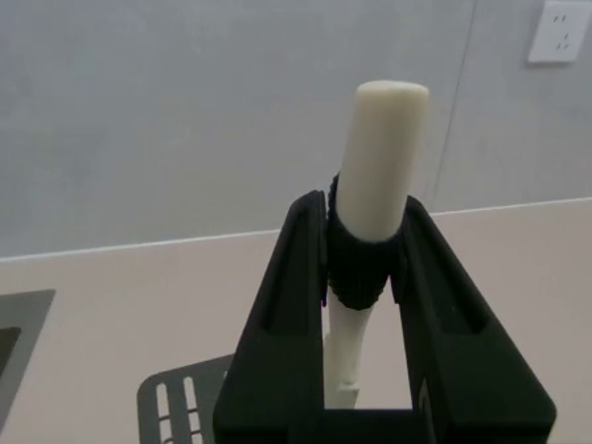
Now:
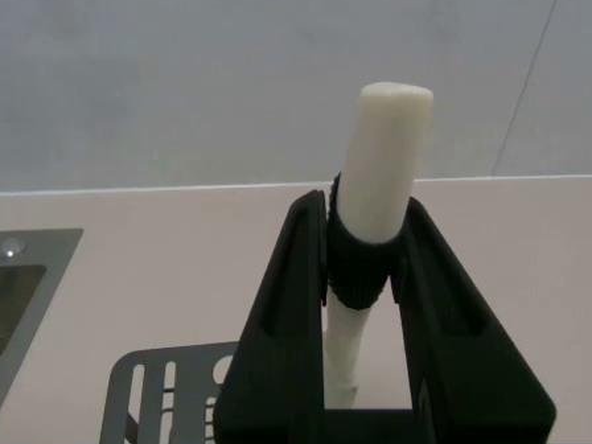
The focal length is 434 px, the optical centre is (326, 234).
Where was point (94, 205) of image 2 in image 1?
[62, 268]
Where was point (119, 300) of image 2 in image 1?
[99, 353]
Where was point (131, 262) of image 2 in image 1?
[107, 318]
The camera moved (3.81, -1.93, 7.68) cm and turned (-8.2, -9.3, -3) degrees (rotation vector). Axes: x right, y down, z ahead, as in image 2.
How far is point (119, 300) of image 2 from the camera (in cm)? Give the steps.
In image 1: (99, 353)
Lens distortion: small
Without the rotation = (99, 353) rotated by (8.2, 9.3, 3) degrees = (183, 274)
Disparity in x = 183 - 119 = 64 px
Pixels from centre = 183 - 326 = -143 px
Depth = (focal length * move right - pixels from centre * move ahead) / disparity = (434 * 3.81 - (-143) * 7.68) / 64 = (1653.54 - (-1098.24)) / 64 = 2751.78 / 64 = 43.0 cm
